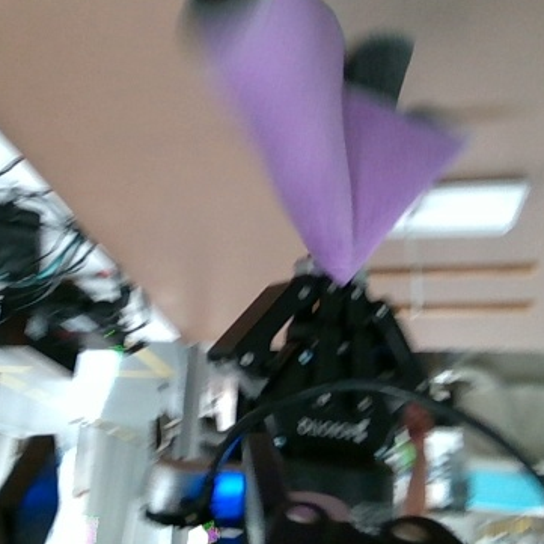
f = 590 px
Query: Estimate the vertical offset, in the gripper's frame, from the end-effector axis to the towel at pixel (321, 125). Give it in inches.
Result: up: 4.1
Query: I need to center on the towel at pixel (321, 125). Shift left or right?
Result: right
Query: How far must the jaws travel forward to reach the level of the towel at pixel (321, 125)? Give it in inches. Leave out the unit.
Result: 5.2
